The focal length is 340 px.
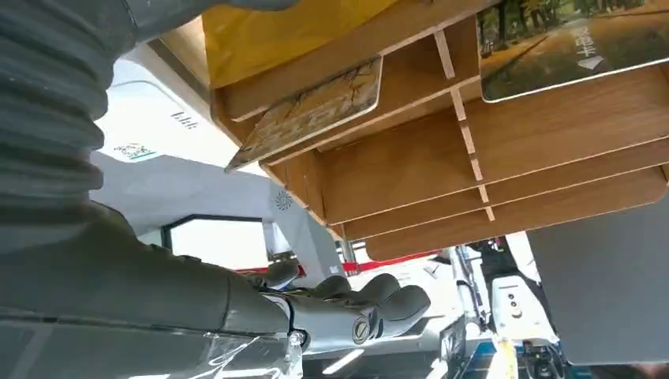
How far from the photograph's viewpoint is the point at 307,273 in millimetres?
1465

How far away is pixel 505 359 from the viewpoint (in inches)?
70.57

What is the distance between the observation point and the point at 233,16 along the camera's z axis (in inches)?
6.29

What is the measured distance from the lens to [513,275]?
1846mm

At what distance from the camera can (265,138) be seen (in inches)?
4.63
